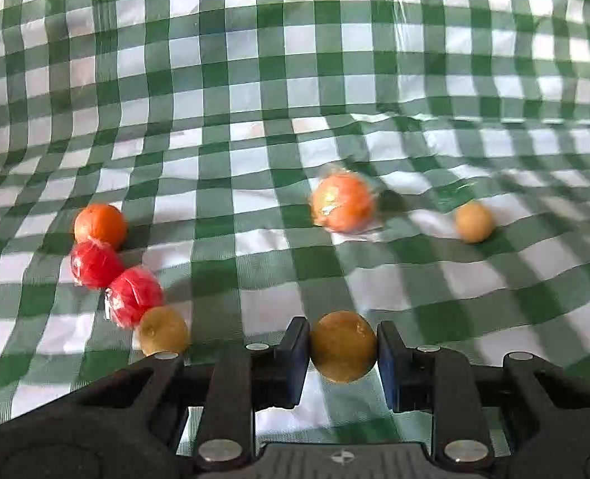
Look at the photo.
> Which of the yellow-brown round fruit located at (343,347) and point (5,291) is at the greater distance from the camera?
Point (5,291)
> Give me the depth of point (412,208).
0.278 metres
> depth from camera for point (39,183)
0.340 metres
> Depth of point (456,348) from the viewer?
0.184 metres
> If I'm looking through this camera, how far away is point (355,16)?
0.389 metres
> From where the camera stands, is point (426,371) or point (24,3) closer?
Point (426,371)
